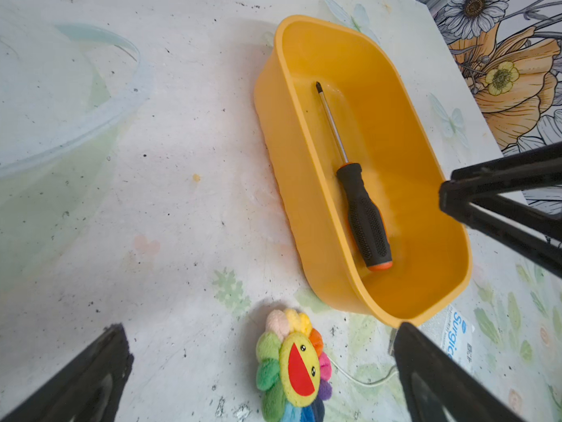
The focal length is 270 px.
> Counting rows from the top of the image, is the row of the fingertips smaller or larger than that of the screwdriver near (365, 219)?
The row number is larger for the fingertips.
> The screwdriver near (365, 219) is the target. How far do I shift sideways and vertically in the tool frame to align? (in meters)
Shift 0.100 meters right and 0.056 meters down.
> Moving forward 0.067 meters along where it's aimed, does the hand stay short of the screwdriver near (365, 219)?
Yes
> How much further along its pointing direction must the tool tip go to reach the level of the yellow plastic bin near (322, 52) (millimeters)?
Around 266 millimeters to go.
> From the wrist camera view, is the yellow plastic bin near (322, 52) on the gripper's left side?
No
